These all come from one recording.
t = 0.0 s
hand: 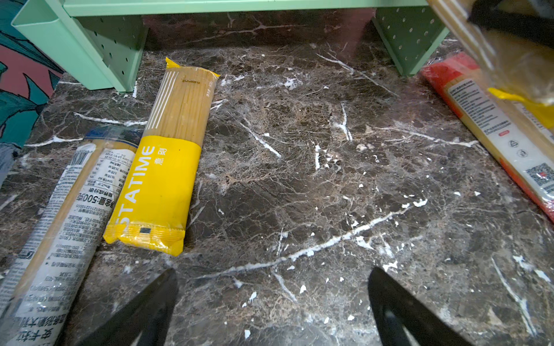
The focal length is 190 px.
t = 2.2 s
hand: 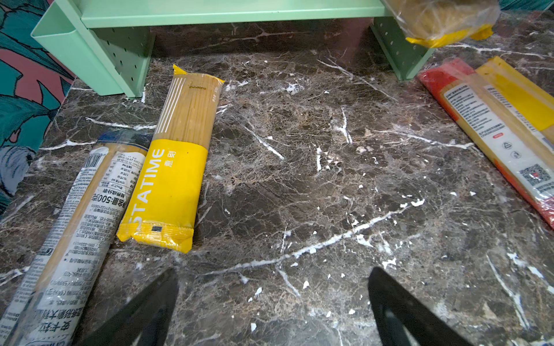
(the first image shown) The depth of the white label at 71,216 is 0.21 m.
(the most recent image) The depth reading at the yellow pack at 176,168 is 0.25 m.
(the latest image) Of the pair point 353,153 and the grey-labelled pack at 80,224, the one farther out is point 353,153.
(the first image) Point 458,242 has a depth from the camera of 0.24 m.
